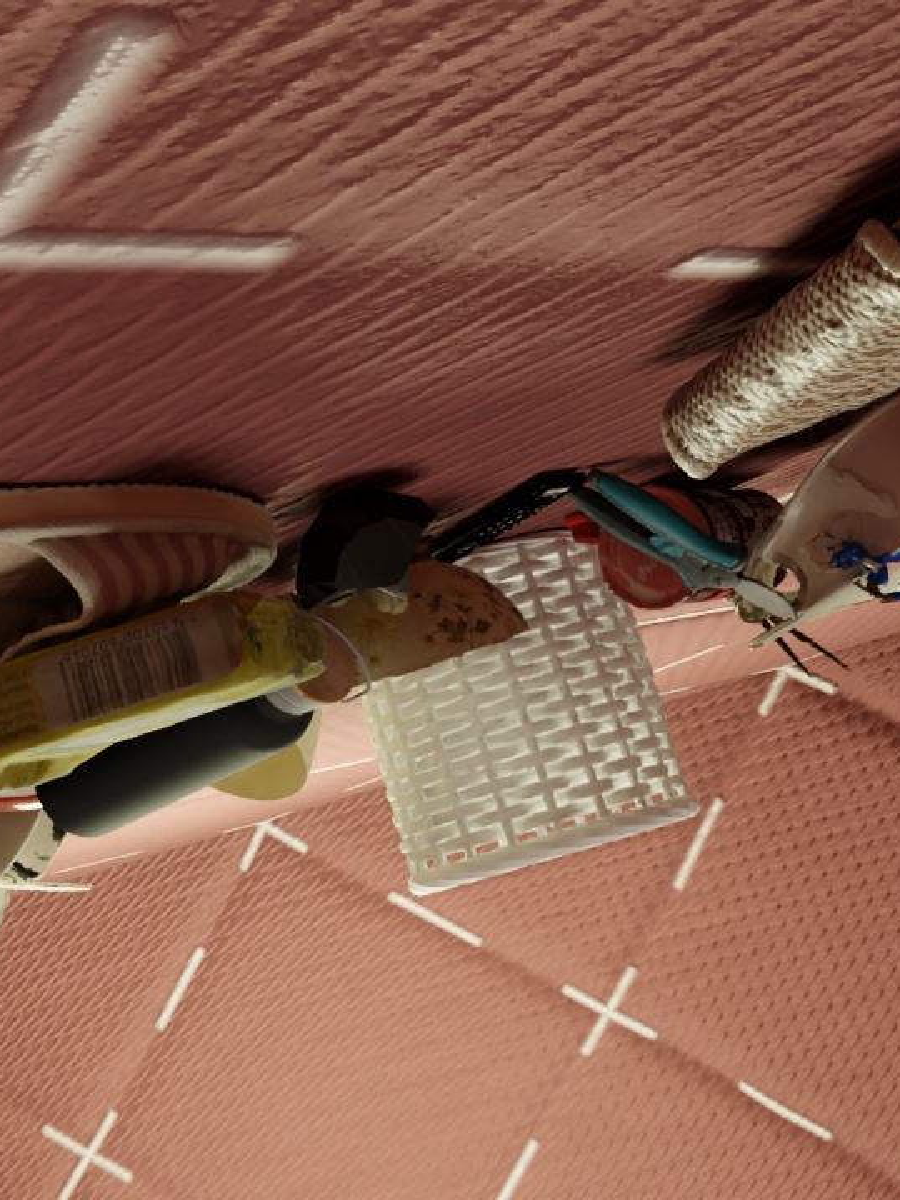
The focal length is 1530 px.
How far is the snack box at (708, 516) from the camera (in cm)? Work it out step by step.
Edges: (591, 531), (765, 531)
Actual size across the line of sight: about 10.3 cm
Apparent size = 765 - 591 = 174 px
Depth = focal length * actual size / apparent size = 1530 * 10.3 / 174 = 90.6 cm
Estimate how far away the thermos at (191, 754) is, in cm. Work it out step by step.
Edges: (45, 813), (304, 705)
Actual size across the line of sight: about 13.7 cm
Apparent size = sqrt((304 - 45)^2 + (813 - 705)^2) = 281 px
Depth = focal length * actual size / apparent size = 1530 * 13.7 / 281 = 74.6 cm
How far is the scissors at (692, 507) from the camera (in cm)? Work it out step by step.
Edges: (602, 568), (780, 504)
Actual size across the line of sight: about 10.2 cm
Apparent size = sqrt((780 - 602)^2 + (568 - 504)^2) = 189 px
Depth = focal length * actual size / apparent size = 1530 * 10.2 / 189 = 82.6 cm
